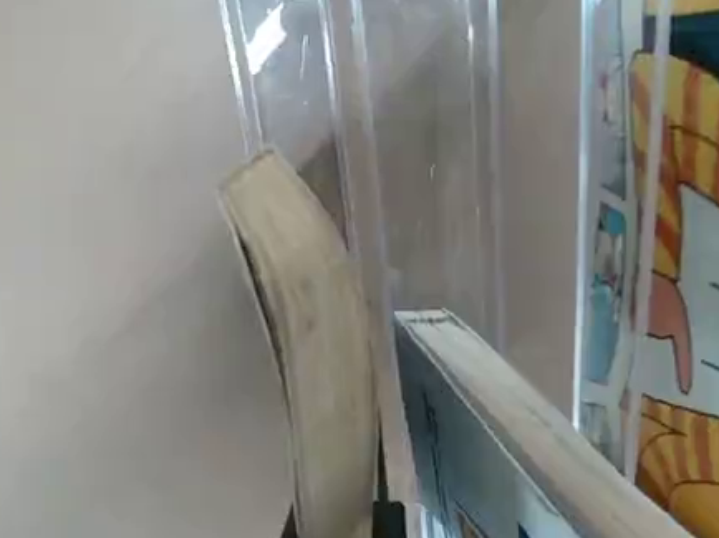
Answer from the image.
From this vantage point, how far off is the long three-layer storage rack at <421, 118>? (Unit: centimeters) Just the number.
31.2

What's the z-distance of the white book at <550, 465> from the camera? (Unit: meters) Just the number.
0.158

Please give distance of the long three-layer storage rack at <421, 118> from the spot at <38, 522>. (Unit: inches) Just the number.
12.9

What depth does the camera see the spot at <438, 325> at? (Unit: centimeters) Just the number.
23.9

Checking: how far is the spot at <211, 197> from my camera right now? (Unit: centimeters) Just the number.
32.4

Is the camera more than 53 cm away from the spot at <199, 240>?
No.

